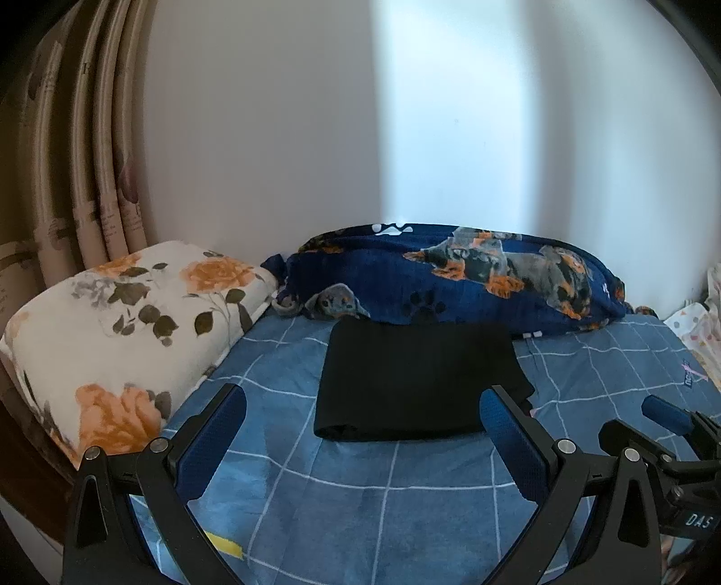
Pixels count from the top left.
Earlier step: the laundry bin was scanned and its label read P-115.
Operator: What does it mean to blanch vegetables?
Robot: Boil briefly, then cool in ice water
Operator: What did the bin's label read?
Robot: The bin's label read P-115.
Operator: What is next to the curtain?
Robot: A floral pillow is next to the curtain.
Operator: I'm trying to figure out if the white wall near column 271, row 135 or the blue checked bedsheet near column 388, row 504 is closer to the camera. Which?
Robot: the blue checked bedsheet
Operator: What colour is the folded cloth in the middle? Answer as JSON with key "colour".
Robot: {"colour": "black"}
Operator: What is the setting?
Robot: A bed beside a wall
